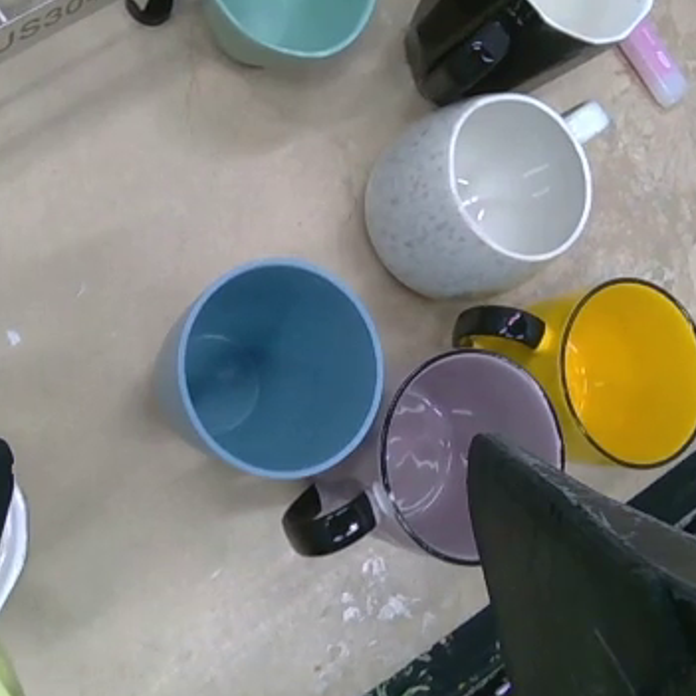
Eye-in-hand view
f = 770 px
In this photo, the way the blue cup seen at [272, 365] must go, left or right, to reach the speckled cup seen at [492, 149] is right.
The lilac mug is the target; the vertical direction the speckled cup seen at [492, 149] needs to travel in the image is down.
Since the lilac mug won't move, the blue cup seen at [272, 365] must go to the right in the image to meet it.
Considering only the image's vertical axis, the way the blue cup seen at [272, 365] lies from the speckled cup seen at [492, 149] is down.
